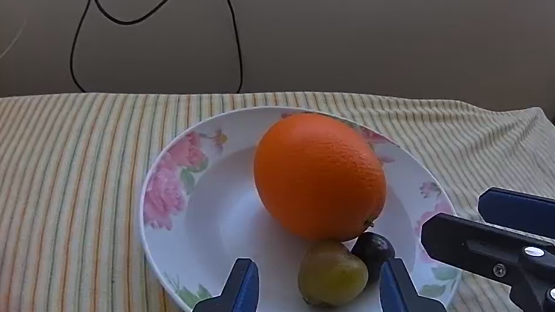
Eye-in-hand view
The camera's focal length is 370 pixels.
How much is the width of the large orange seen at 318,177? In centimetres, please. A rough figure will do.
The breadth of the large orange seen at 318,177 is about 7 cm.

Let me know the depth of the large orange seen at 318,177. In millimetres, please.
The camera is separated from the large orange seen at 318,177 by 169 mm.

